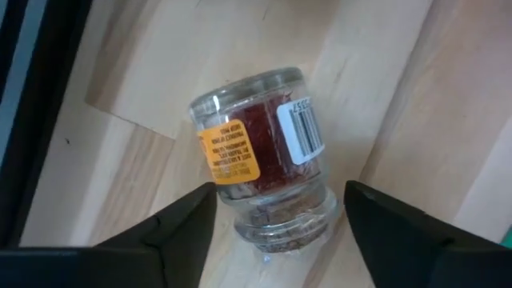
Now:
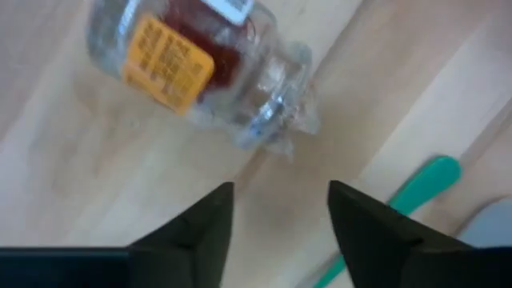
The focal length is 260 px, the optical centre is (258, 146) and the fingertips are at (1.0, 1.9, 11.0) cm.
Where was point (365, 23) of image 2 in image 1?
[412, 88]
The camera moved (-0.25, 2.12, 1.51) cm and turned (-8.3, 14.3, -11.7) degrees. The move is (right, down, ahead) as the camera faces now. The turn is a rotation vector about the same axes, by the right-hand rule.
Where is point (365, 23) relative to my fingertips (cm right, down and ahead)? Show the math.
Same point in image 1: (412, 88)
Lens distortion: small
With the camera's turn undone = (412, 88) rotated by (8.3, -14.3, 11.7) degrees = (349, 80)
Parallax in y = 80 − 23 = 57 px
Pixels from centre = 80 − 146 = -66 px
Depth = (focal length × move down − pixels from centre × move ahead) ÷ parallax = (260 × 2.12 − (-66) × 1.51) ÷ 57 = (551.2 − (-99.66)) ÷ 57 = 650.86 ÷ 57 = 11.4 cm
Right of the camera = (x − centre x) × depth ÷ focal length = (365 − 258) × 11.4 ÷ 260 = 4.7 cm
Down from the camera = (y − centre y) × depth ÷ focal length = (23 − 146) × 11.4 ÷ 260 = -5.4 cm
From the fingertips = (right, down, depth) − fingertips = (4.7, -5.4, 11.4) − (1.0, 1.9, 11.0) = (3.7, -7.3, 0.4) cm
Would the fingertips close on that exact spot? no
